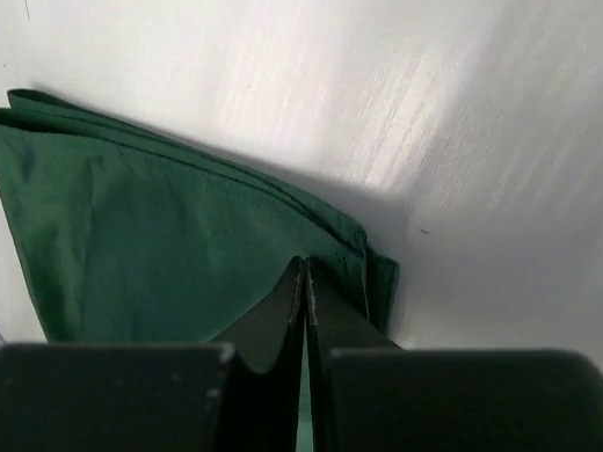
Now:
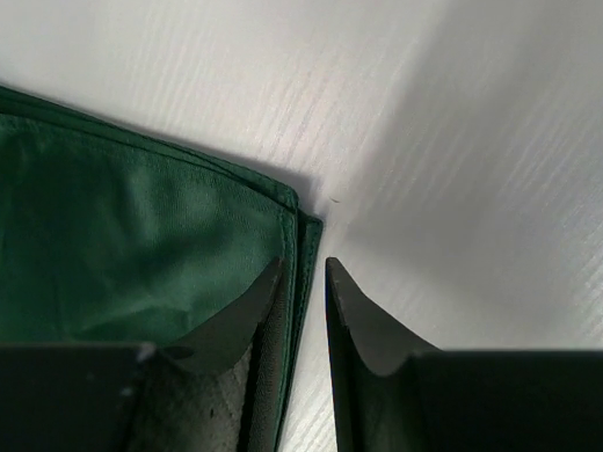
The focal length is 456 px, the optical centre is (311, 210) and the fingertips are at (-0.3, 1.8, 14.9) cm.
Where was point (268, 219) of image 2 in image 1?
[332, 255]
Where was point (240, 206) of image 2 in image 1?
[302, 238]
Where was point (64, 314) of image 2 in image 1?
[144, 337]
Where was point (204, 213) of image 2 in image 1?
[265, 243]
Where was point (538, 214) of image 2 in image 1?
out of view
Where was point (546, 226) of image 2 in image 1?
out of view
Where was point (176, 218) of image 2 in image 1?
[238, 246]
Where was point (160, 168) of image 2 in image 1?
[220, 190]
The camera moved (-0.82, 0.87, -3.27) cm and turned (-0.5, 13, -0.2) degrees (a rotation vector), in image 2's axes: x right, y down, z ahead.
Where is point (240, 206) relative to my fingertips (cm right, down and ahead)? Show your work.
Same point in image 1: (302, 238)
Lens distortion: small
Without the rotation = (302, 238) rotated by (0.5, -13, 0.2) degrees = (196, 235)
Shift in x = 196 - 240 = -44 px
Pixels from centre = 196 - 311 = -115 px
Depth = (focal length × move right - pixels from centre × move ahead) / shift = (456 × (-0.82) - (-115) × (-3.27)) / (-44) = (-373.92 - 376.05) / (-44) = -749.97 / (-44) = 17.0 cm
Right of the camera = (x - centre x) × depth / focal length = (240 - 311) × 17.0 / 456 = -2.6 cm
Down from the camera = (y - centre y) × depth / focal length = (206 - 210) × 17.0 / 456 = -0.1 cm
Offset = (right, down, depth) - fingertips = (-2.6, -0.1, 17.0) - (-0.3, 1.8, 14.9) = (-2.3, -1.9, 2.1) cm
Between the fingers? no
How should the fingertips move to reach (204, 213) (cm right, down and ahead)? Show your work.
Same point in image 1: (265, 243)
Lens distortion: small
Without the rotation = (265, 243) rotated by (0.5, -13, 0.2) degrees = (156, 240)
Shift in x = 156 - 204 = -48 px
Pixels from centre = 156 - 311 = -155 px
Depth = (focal length × move right - pixels from centre × move ahead) / shift = (456 × (-0.82) - (-155) × (-3.27)) / (-48) = (-373.92 - 506.85) / (-48) = -880.77 / (-48) = 18.3 cm
Right of the camera = (x - centre x) × depth / focal length = (204 - 311) × 18.3 / 456 = -4.3 cm
Down from the camera = (y - centre y) × depth / focal length = (213 - 210) × 18.3 / 456 = 0.1 cm
Offset = (right, down, depth) - fingertips = (-4.3, 0.1, 18.3) - (-0.3, 1.8, 14.9) = (-4.0, -1.7, 3.4) cm
Between the fingers? no
